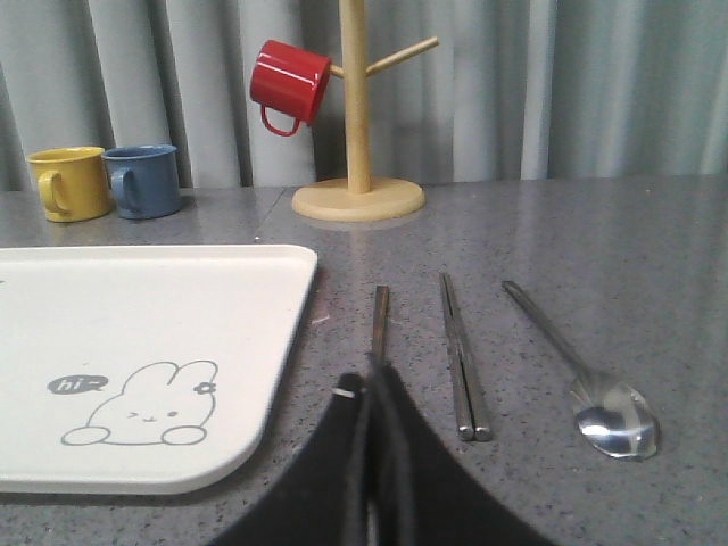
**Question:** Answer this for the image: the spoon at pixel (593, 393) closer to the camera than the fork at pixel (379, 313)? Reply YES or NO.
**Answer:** YES

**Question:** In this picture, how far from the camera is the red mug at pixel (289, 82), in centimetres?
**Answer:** 56.6 cm

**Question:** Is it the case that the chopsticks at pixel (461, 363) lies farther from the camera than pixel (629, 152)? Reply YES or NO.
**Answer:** NO

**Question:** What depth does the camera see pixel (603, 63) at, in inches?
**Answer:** 25.8 in

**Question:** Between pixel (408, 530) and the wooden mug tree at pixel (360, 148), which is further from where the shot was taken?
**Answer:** the wooden mug tree at pixel (360, 148)

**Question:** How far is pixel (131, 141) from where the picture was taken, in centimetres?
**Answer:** 67.8 cm

